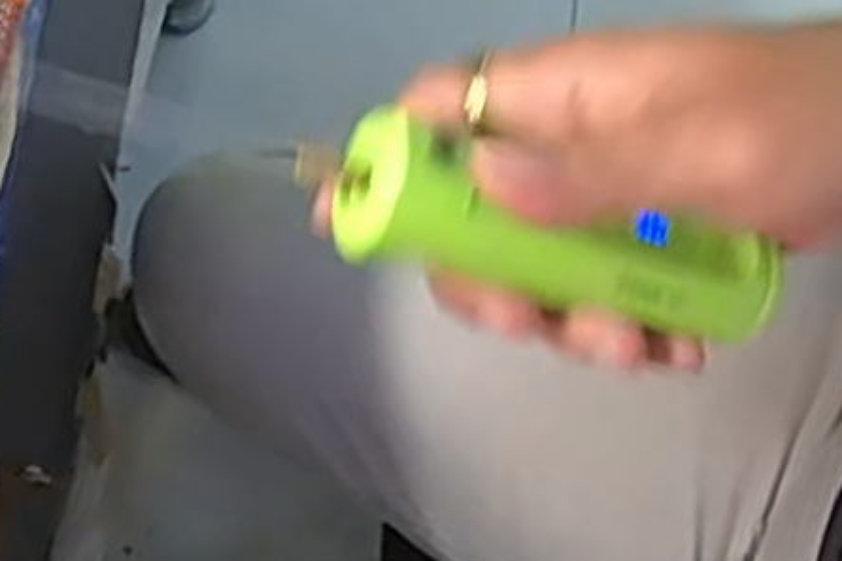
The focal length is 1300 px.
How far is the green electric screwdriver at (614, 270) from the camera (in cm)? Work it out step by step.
Edge pixels: (334, 165), (766, 323)
Real size parallel to the image plane ~ 11.7 cm
Apparent size = sqrt((766 - 334)**2 + (323 - 165)**2) = 460 px
Depth = focal length * real size / apparent size = 1300 * 11.7 / 460 = 33.1 cm
